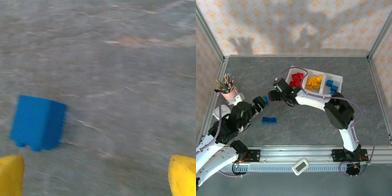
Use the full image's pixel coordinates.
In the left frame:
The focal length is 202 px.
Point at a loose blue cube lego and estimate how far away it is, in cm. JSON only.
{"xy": [38, 121], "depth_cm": 16.1}
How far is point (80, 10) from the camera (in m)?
0.211
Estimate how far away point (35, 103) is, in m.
0.166
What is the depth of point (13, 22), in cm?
24.0
